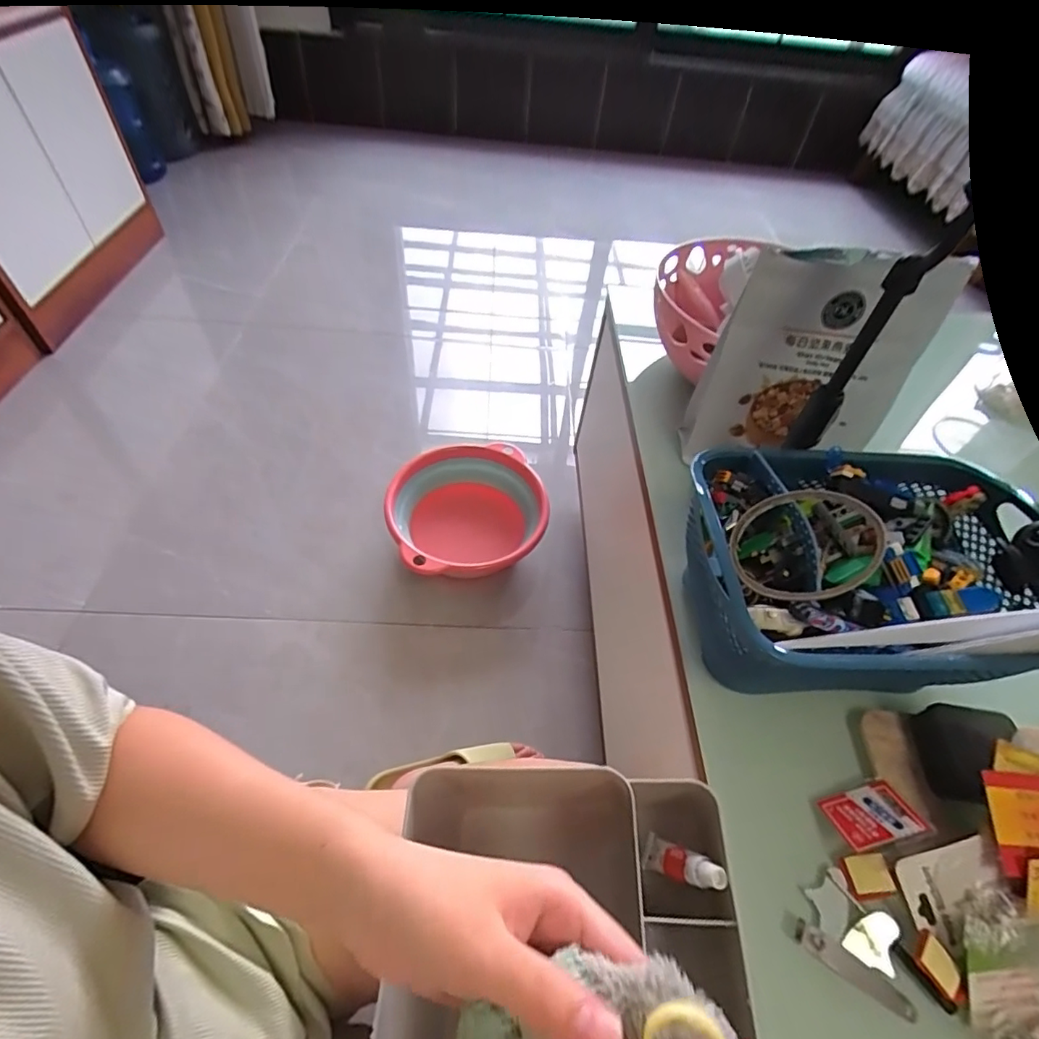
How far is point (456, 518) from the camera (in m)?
0.86
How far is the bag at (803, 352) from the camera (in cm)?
48.0
